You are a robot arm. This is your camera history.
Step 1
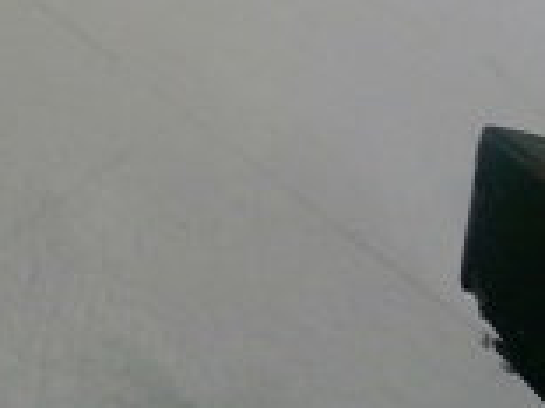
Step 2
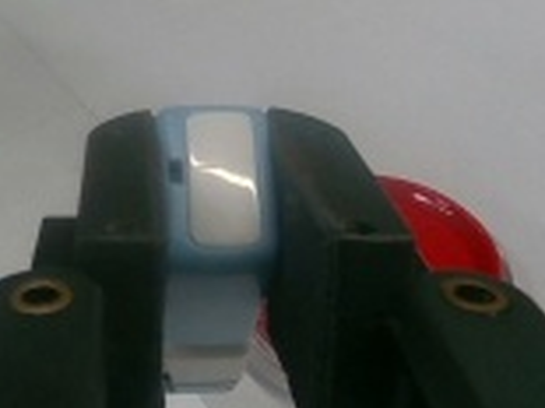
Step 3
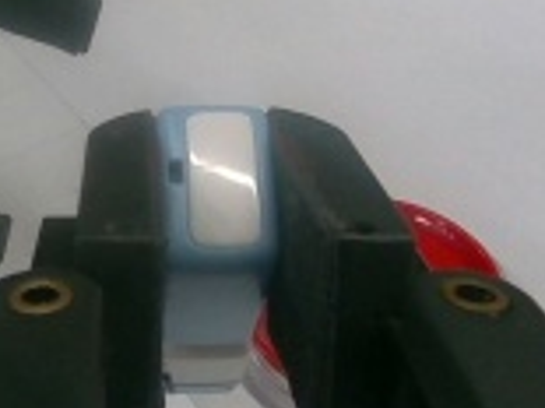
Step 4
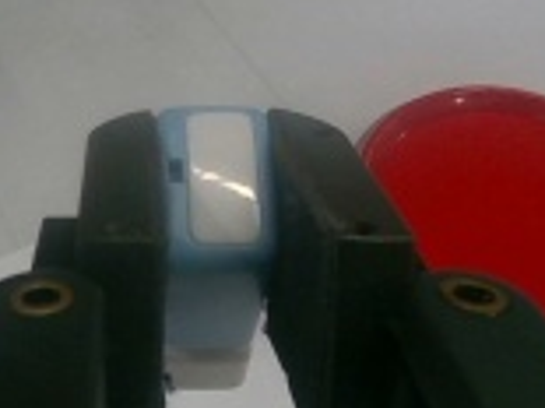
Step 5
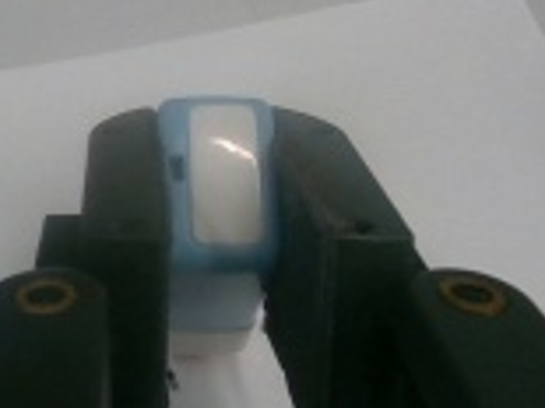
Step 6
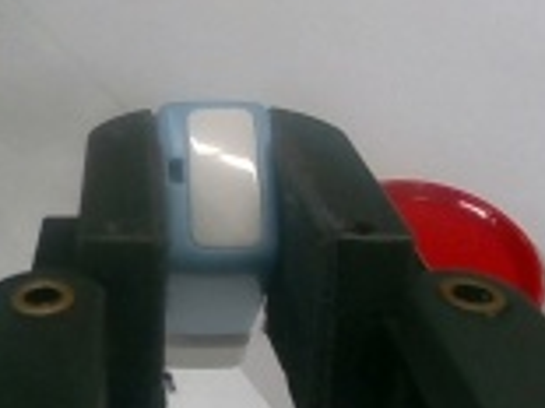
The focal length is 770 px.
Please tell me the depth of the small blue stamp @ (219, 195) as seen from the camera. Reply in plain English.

I'd estimate 92mm.

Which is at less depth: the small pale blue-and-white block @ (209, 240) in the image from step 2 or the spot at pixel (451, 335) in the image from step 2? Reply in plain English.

Should be the spot at pixel (451, 335) in the image from step 2.

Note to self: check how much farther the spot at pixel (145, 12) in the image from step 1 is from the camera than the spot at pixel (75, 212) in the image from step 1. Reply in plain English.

The spot at pixel (145, 12) in the image from step 1 is farther by 50mm.

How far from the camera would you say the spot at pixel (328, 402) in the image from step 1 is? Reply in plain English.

Its depth is about 161mm.

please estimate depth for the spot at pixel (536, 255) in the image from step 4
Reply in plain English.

198mm from the camera.

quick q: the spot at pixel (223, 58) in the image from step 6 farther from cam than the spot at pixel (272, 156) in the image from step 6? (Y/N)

Y

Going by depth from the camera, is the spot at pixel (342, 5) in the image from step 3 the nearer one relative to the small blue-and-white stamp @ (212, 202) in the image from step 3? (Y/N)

N

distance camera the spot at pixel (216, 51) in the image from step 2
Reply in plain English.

348mm, roughly.

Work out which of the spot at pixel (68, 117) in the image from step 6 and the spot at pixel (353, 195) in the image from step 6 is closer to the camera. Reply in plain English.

Pretty sure it's the spot at pixel (353, 195) in the image from step 6.

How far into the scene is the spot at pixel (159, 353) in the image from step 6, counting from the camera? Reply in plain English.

The camera is 78mm from the spot at pixel (159, 353) in the image from step 6.

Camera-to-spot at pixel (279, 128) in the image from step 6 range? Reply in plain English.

Around 97mm.

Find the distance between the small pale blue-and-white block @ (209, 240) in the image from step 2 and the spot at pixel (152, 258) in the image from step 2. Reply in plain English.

roughly 16mm

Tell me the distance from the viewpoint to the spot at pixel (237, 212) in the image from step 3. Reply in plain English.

I'd estimate 92mm.

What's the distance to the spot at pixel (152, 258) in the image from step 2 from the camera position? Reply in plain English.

Its depth is about 74mm.

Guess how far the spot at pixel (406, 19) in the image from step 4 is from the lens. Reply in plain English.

That's 265mm.

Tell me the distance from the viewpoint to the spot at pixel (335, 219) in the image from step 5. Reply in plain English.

About 79mm from the camera.

